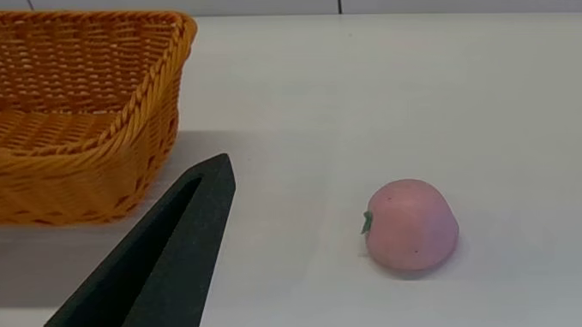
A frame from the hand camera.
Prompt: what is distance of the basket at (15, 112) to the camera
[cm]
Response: Estimated at 55.0cm.

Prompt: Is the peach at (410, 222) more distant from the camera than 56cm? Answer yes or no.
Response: No

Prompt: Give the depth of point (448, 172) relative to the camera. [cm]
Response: About 43.6cm.

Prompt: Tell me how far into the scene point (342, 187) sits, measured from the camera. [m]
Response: It's 0.440m away.

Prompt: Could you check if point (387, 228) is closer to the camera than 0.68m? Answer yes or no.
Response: Yes

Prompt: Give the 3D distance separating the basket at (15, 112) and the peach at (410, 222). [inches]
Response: Looks like 15.5in.

